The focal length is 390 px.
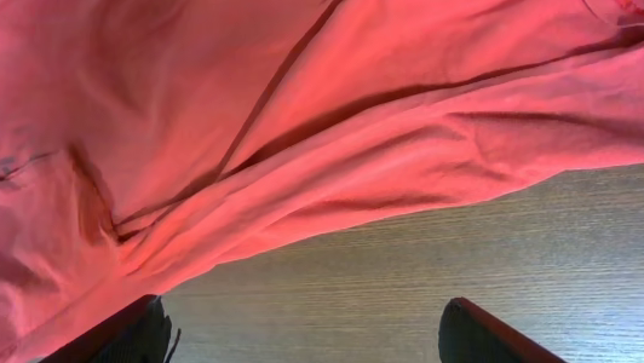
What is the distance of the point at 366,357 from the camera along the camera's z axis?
0.994 feet

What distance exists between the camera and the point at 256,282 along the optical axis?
32.6cm

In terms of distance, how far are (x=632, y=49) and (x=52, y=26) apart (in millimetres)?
478

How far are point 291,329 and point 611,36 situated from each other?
307mm

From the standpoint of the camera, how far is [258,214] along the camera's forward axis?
312 mm

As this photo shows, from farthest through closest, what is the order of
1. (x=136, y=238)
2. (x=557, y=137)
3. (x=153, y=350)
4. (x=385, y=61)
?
1. (x=136, y=238)
2. (x=385, y=61)
3. (x=557, y=137)
4. (x=153, y=350)

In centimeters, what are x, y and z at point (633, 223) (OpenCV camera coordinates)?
(20.0, 2.7, 26.0)

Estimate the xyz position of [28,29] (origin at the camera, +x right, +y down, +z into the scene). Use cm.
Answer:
(-29.4, -15.2, 37.2)

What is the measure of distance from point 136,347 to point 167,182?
28.0cm

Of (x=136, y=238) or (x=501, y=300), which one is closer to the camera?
(x=501, y=300)

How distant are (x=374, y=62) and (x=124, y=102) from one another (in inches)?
8.98

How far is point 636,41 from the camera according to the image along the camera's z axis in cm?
25.5

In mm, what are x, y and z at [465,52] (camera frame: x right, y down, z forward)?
(102, -92, 283)

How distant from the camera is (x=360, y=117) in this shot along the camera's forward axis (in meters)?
0.290

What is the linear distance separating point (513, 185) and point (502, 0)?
12.8 cm

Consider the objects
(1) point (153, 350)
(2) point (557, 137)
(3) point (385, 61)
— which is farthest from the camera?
(3) point (385, 61)

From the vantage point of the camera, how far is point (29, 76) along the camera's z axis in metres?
0.376

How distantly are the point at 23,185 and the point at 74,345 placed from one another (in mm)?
382

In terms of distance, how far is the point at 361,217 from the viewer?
11.95 inches

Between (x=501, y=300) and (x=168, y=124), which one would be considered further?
(x=168, y=124)

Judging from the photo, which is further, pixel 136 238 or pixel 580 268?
pixel 136 238

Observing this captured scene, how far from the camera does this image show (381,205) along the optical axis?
11.80 inches

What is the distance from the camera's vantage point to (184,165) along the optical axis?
0.335 meters
